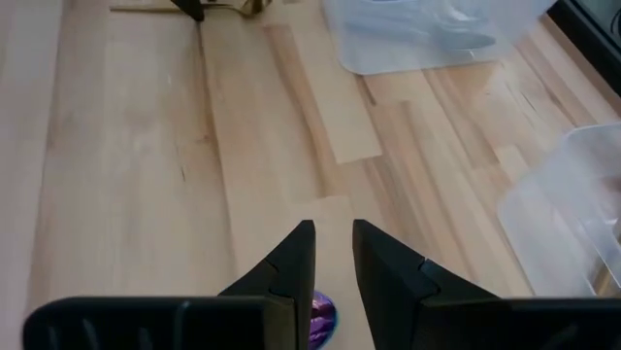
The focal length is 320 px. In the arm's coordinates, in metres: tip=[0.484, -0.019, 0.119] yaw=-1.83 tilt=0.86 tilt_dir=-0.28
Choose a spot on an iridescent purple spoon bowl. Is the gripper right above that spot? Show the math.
Iridescent purple spoon bowl: pixel (324, 320)
Where the gripper would land: (318, 289)
Error right in the image ≈ 0.002 m
Error up in the image ≈ -0.021 m
Image right, in the arm's axes = (cos(yaw), sin(yaw)) = (cos(-1.83), sin(-1.83)) = (-0.256, -0.967)
Image up, in the arm's axes = (-sin(yaw), cos(yaw)) = (0.967, -0.256)
Move = error right × image right + error up × image up = 0.002 × (-0.256, -0.967) + (-0.021) × (0.967, -0.256) = (-0.021, 0.003) m
Goal = tip + move = (0.484, -0.019) + (-0.021, 0.003) = (0.463, -0.016) m
Distance to move = √((-0.021)² + 0.003²) = 0.021 m
Lined up (within 0.02 m)? 0.021 ≥ 0.02, so no
